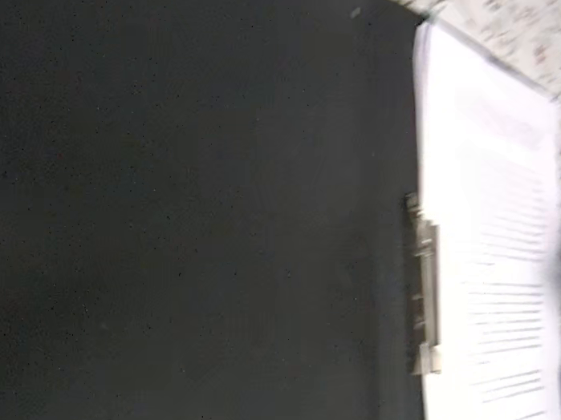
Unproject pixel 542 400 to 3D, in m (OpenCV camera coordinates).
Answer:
(0.214, 0.148, 0.438)

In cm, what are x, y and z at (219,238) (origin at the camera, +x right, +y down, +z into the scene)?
(-2.2, 1.1, 19.6)

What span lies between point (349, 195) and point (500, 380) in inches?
8.25

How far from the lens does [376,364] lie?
28.5cm

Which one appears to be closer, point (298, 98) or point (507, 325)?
point (298, 98)

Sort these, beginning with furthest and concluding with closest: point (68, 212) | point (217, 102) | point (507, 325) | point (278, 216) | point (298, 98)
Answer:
point (507, 325), point (298, 98), point (278, 216), point (217, 102), point (68, 212)

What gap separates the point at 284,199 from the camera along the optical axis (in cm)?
22.9

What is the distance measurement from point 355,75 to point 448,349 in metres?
0.169

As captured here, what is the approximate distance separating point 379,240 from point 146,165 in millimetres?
158

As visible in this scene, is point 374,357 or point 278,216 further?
point 374,357

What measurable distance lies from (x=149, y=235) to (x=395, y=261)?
0.570 feet

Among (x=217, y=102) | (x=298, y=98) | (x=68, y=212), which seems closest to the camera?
(x=68, y=212)

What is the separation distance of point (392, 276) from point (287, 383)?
0.358 ft

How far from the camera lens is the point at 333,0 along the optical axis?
0.288m

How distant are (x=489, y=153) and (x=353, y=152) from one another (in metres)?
0.171

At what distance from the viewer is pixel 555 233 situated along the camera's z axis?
487 mm

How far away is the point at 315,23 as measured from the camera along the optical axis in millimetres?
268

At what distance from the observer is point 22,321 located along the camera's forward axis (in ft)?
0.478

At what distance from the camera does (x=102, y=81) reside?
0.171 metres

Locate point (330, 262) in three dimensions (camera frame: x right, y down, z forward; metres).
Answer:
(0.023, 0.024, 0.254)

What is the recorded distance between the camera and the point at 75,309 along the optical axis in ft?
0.512

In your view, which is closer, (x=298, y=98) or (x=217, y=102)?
(x=217, y=102)

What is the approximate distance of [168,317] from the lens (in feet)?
0.579
